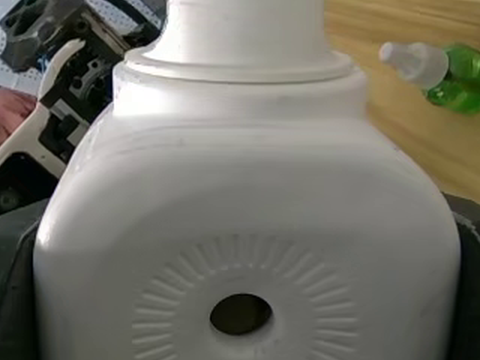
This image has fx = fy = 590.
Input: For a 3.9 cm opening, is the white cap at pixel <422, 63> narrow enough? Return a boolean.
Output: true
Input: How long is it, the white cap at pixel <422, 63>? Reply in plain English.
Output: Best guess, 4.3 cm.
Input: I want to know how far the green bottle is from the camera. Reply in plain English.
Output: 36.9 cm or so.
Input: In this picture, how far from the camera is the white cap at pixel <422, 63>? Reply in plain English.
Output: Somewhere near 36.1 cm.
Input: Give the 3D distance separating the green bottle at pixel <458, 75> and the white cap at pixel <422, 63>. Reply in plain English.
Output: Just about 2.8 cm.
